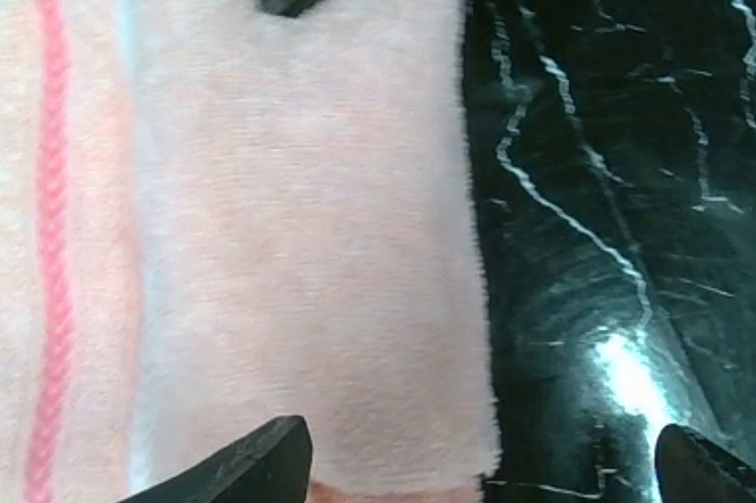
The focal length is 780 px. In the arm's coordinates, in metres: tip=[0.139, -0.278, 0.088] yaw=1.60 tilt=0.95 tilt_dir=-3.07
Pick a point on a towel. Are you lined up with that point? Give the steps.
Towel: pixel (164, 213)
Going straight down, the gripper lands at: (494, 440)
Offset right in the image ≈ -0.085 m
Offset up in the image ≈ 0.058 m
Image right, in the arm's axes = (cos(yaw), sin(yaw)) = (cos(1.60), sin(1.60)) = (-0.029, 1.000)
Image up, in the arm's axes = (-sin(yaw), cos(yaw)) = (-1.000, -0.029)
Move = offset right × image right + offset up × image up = -0.085 × (-0.029, 1.000) + 0.058 × (-1.000, -0.029) = (-0.056, -0.087) m
Goal = tip + move = (0.139, -0.278) + (-0.056, -0.087) = (0.083, -0.365) m
Distance to move = √((-0.056)² + (-0.087)²) = 0.103 m
Lined up (within 0.02 m)? 0.103 ≥ 0.02, so no
